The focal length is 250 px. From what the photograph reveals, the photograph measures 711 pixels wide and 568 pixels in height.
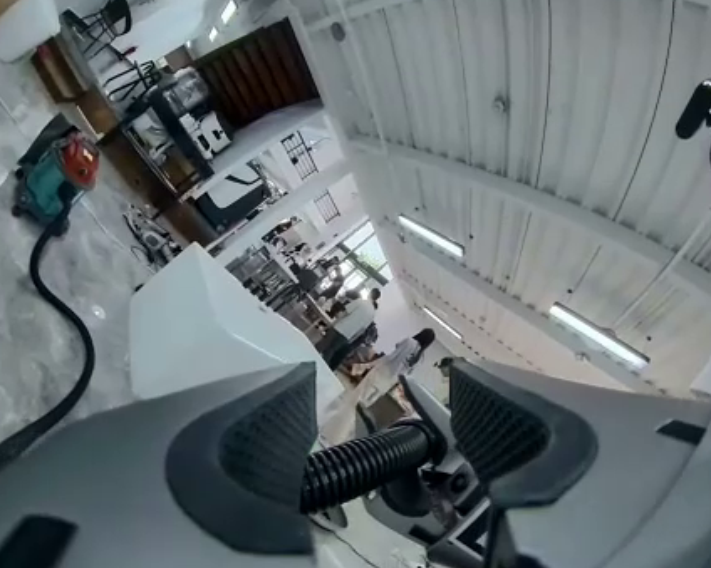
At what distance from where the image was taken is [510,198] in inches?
75.59

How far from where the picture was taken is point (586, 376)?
9.733 ft

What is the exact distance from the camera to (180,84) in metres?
2.551

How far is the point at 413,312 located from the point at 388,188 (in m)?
2.705

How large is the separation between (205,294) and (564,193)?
8.486ft

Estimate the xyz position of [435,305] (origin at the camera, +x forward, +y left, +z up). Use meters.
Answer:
(5.132, -1.633, -0.480)

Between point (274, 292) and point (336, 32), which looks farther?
point (274, 292)

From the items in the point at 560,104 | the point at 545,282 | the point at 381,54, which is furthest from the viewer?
the point at 545,282

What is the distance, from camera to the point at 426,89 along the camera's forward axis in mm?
1928

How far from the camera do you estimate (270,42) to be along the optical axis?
2.640 m

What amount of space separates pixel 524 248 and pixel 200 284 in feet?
9.685

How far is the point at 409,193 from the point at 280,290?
264.5 centimetres

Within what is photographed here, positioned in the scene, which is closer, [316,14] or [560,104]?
[560,104]

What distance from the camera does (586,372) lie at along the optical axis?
2.925 metres

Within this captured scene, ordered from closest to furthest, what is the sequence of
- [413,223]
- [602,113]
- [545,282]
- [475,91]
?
1. [602,113]
2. [475,91]
3. [545,282]
4. [413,223]

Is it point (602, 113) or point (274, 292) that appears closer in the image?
point (602, 113)

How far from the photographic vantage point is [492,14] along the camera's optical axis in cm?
95.5

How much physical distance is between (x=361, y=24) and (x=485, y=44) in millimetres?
1448

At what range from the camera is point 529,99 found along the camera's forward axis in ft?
4.166

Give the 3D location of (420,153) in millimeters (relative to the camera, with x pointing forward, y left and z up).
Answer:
(2652, -742, 1527)

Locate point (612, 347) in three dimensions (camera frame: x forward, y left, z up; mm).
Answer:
(1781, -2463, -748)

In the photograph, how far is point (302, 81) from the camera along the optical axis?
3114mm

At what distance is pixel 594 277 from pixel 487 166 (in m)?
1.557
